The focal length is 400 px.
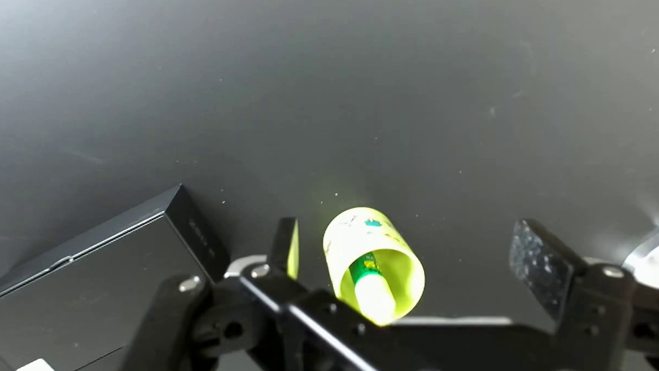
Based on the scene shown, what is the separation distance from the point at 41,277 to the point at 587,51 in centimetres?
58.0

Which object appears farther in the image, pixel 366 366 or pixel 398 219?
pixel 398 219

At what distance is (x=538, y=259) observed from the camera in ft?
0.46

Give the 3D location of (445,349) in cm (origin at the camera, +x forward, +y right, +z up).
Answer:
(8.7, 2.5, -3.6)

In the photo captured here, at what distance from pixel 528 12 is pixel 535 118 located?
0.371 ft

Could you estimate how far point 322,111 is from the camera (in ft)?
1.35

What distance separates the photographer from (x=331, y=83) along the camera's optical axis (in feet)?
1.33

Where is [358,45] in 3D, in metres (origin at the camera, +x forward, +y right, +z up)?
(0.397, 0.028, 0.138)

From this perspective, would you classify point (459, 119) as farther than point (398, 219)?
No

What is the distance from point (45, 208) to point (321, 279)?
29.8 centimetres

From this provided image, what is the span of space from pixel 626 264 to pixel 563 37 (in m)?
0.33

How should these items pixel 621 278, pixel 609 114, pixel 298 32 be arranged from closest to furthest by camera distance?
pixel 621 278
pixel 298 32
pixel 609 114

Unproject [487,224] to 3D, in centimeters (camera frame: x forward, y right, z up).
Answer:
(48.8, 19.3, -4.8)

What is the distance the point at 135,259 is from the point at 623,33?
0.55m

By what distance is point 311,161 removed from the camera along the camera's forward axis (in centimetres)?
42.8

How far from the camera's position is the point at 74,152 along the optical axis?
1.274 feet

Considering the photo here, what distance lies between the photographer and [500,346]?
8.8 cm

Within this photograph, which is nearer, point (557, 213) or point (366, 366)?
point (366, 366)

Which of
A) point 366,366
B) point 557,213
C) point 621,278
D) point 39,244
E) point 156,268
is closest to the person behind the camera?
point 366,366

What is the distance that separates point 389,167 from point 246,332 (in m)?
0.35

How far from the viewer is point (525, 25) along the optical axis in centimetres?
41.6

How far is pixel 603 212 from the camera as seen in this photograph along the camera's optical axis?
50.9cm

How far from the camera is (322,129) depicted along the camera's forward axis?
16.50 inches
